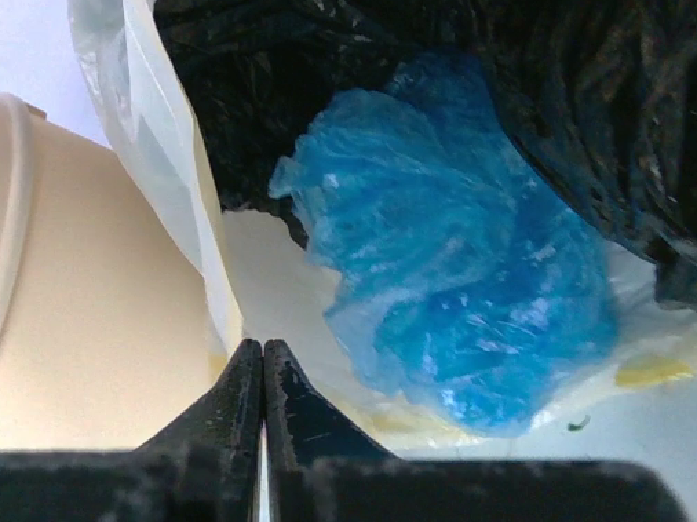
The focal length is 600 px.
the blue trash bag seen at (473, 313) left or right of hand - right
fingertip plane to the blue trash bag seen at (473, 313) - 2.4 in
